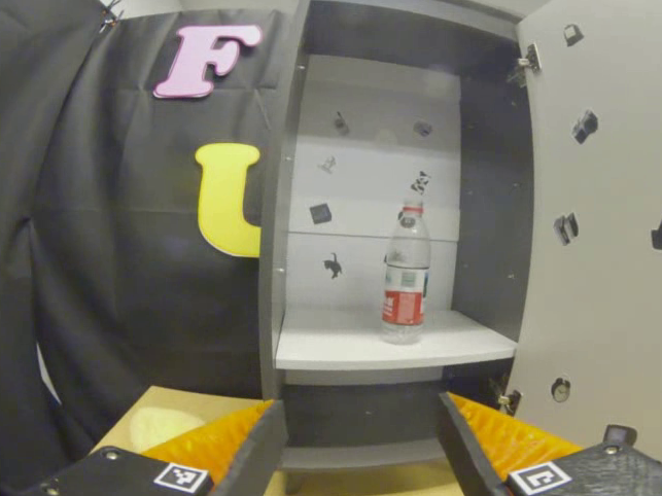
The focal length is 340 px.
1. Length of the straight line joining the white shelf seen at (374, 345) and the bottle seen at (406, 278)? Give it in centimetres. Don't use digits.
twelve centimetres
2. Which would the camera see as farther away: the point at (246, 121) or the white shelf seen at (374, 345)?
the point at (246, 121)
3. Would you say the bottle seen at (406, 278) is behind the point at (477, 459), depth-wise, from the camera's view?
yep
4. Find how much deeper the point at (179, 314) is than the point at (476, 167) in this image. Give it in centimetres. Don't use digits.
thirteen centimetres
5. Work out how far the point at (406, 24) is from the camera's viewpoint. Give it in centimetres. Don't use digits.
forty-two centimetres
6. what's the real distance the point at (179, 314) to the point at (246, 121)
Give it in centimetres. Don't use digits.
fifty-nine centimetres
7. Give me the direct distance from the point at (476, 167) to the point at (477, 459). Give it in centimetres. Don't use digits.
sixty-six centimetres
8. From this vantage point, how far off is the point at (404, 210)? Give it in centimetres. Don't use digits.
forty-seven centimetres
